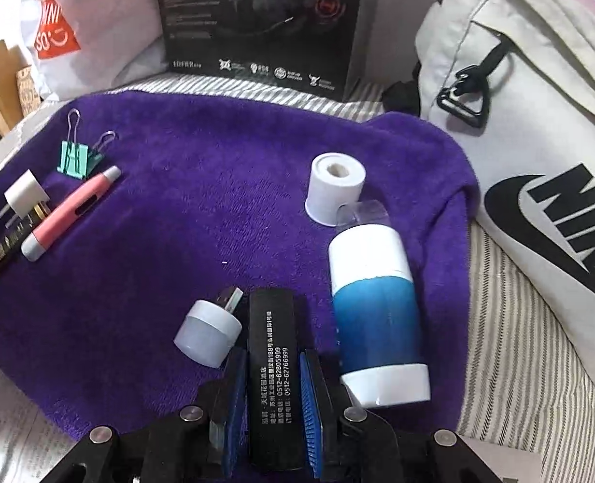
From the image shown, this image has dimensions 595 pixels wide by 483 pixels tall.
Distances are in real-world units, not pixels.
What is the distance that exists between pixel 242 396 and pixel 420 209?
14.0 cm

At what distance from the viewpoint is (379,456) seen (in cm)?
5.6

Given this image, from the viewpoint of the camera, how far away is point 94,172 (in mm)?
187

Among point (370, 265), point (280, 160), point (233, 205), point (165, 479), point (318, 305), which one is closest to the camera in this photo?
point (165, 479)

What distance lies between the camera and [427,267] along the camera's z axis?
0.148 meters

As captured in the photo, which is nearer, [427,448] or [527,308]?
[427,448]

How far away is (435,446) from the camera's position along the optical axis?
2.31 inches

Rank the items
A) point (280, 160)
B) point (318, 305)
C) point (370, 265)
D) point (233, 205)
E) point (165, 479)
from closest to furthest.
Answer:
point (165, 479) < point (370, 265) < point (318, 305) < point (233, 205) < point (280, 160)

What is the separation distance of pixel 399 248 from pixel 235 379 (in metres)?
0.085

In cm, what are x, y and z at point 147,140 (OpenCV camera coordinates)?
(-11.6, -8.4, 20.5)

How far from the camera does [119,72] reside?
266 millimetres

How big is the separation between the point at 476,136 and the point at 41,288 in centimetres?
28.1

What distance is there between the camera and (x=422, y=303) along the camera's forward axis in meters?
0.137

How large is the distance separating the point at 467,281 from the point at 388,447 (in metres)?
0.089

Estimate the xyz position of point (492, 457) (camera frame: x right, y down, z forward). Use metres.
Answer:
(0.104, 0.103, 0.096)

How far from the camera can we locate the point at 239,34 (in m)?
0.238

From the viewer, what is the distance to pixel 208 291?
14.0 centimetres

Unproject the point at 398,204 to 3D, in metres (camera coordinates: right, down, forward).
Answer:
(0.063, -0.024, 0.177)

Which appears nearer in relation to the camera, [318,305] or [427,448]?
[427,448]

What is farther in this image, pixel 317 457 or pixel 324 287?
pixel 324 287

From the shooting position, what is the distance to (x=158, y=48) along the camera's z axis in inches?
10.73

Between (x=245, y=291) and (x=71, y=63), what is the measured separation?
0.336 meters

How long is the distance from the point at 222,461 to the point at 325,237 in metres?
0.125
